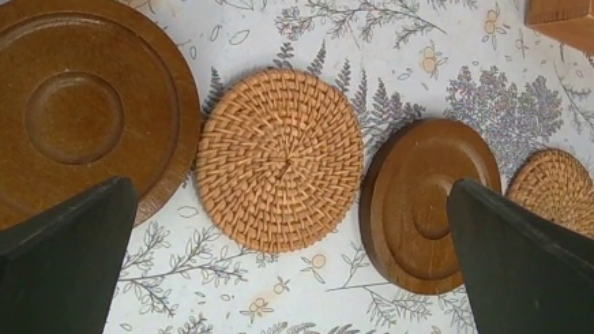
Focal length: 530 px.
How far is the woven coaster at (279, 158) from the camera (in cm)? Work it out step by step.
True size ≈ 9.4 cm
Edge pixels: (273, 250), (287, 71)
Size in pixels = √((287 - 273)² + (250 - 71)²) = 180 px
Distance = focal length × true size / size in pixels = 530 × 9.4 / 180 = 27.7 cm
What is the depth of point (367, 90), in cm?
31.2
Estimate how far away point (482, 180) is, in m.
0.346
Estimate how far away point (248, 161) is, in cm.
26.9
